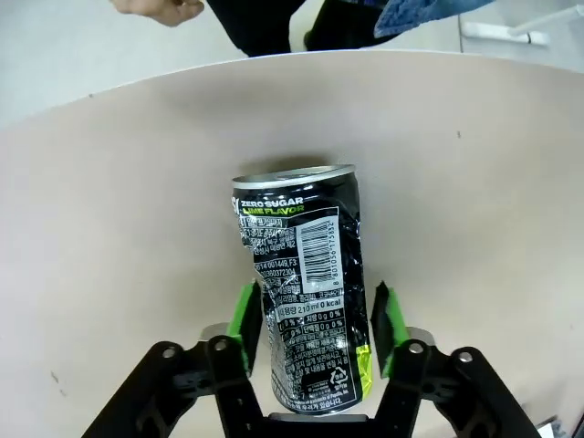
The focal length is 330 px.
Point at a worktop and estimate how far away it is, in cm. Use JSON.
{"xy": [110, 229], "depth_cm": 15.9}
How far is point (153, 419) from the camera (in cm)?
7.9
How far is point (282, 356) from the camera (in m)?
0.135
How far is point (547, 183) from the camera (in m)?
0.173
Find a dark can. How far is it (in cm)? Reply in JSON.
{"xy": [306, 292], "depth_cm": 12.8}
